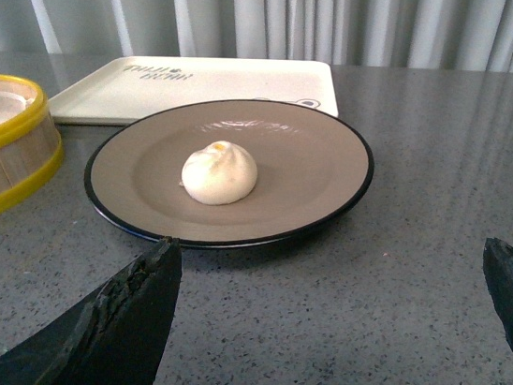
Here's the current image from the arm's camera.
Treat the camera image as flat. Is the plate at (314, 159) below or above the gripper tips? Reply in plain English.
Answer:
In the camera image, the plate at (314, 159) is above the gripper tips.
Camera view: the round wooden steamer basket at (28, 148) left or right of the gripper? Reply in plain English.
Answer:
Aligning the TCP with the round wooden steamer basket requires a shift to the left.
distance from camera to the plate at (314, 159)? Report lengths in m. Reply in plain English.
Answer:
The plate at (314, 159) appears at a camera distance of 0.339 metres.
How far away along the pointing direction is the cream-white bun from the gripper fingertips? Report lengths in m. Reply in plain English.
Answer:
Along the gripper's pointing direction, the cream-white bun lies ahead of the fingertips by 0.158 metres.
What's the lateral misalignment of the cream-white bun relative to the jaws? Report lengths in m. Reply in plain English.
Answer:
The arm's lateral step to align the jaws with the cream-white bun is 0.063 metres to the left.
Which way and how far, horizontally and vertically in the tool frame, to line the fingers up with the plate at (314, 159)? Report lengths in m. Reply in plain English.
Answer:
To center the plate at (314, 159) on the tool axis, the gripper moves 0.009 metres to the right and 0.096 metres down.
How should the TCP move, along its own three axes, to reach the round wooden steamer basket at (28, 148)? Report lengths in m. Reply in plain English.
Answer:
The TCP reaches the round wooden steamer basket at (28, 148) after a tool-frame translation of 0.245 metres to the left, 0.082 metres down and 0.215 metres forward.
